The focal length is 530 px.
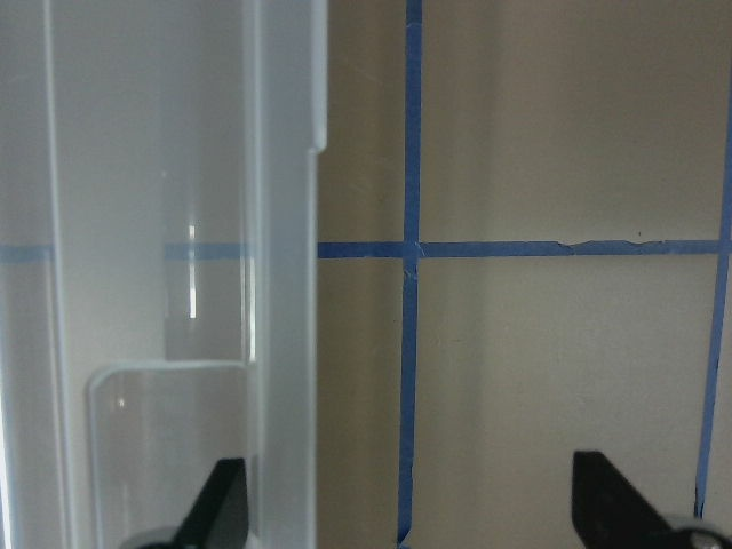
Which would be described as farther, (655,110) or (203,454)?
(655,110)

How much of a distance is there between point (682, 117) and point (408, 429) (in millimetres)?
285

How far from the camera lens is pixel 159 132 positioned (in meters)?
0.300

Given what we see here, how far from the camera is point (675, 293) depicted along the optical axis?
0.385 metres

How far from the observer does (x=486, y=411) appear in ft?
1.206

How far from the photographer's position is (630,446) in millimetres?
396

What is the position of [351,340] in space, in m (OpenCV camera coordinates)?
(-0.011, 0.042, 0.341)

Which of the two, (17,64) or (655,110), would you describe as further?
(655,110)

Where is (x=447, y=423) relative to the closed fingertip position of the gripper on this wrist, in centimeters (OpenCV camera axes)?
(4.2, 4.4, 20.3)

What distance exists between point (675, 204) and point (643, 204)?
1.03 inches

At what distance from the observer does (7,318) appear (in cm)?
29.8

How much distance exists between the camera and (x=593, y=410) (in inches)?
15.16

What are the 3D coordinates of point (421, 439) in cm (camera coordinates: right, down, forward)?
(3.6, 11.2, 36.1)

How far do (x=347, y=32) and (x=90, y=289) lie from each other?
0.211 metres

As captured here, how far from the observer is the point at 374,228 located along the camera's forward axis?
1.094 feet

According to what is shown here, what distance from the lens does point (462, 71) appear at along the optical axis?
331 mm

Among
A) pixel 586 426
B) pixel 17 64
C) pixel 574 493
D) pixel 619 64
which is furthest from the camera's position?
pixel 586 426

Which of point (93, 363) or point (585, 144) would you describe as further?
point (585, 144)

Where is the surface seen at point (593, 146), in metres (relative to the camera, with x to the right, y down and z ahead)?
(0.150, -0.085, 0.356)

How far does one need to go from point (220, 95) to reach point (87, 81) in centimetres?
7.0

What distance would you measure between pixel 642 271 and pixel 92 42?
37.6 cm

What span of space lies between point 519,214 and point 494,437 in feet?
0.510

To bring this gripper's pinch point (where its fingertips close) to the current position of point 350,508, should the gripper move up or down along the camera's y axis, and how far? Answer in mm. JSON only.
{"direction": "down", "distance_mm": 100}

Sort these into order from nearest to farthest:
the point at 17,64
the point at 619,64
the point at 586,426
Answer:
1. the point at 17,64
2. the point at 619,64
3. the point at 586,426

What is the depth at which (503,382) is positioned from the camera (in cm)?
36.7

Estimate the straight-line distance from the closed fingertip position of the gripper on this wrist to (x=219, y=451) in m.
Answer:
0.196

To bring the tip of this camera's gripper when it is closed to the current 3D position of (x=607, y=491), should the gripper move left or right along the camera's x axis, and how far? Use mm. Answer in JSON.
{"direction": "right", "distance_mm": 44}
